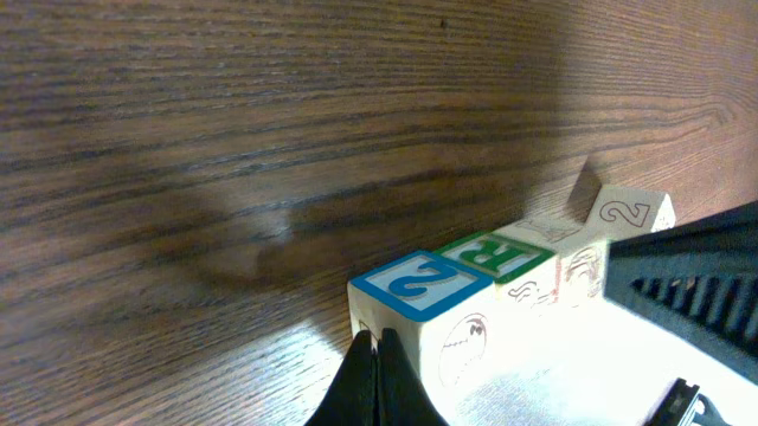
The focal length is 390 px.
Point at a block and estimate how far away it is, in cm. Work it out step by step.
Pixel: (633, 212)
Endpoints: (591, 209), (674, 220)
Apparent span = √((674 − 591)² + (220 − 209)²) = 84 px
True span ≈ 4.5 cm
Depth = focal length × true span / apparent span = 390 × 4.5 / 84 = 20.9 cm
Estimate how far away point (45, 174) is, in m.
0.06
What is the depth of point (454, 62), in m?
0.12
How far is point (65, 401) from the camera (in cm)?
7.2
